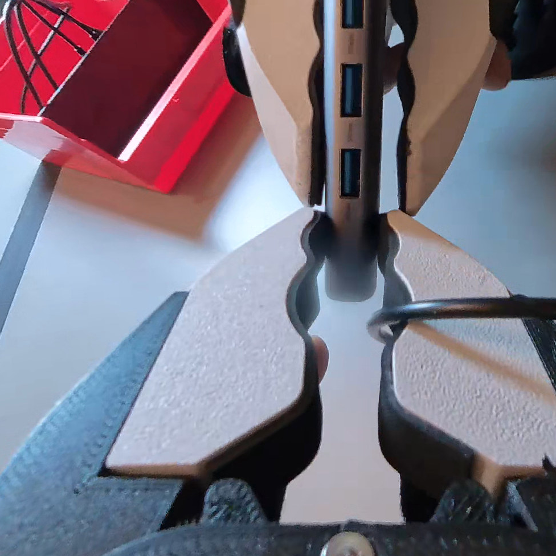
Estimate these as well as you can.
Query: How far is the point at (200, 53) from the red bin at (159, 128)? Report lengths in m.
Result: 0.067 metres
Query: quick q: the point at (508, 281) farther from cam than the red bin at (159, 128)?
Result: no
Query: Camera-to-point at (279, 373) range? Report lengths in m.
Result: 0.079 metres
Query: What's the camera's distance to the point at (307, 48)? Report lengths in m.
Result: 0.125 metres
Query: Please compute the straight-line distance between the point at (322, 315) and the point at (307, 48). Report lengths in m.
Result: 0.155 metres
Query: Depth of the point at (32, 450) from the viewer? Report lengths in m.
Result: 0.073 metres
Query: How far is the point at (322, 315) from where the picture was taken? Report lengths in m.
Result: 0.254 metres
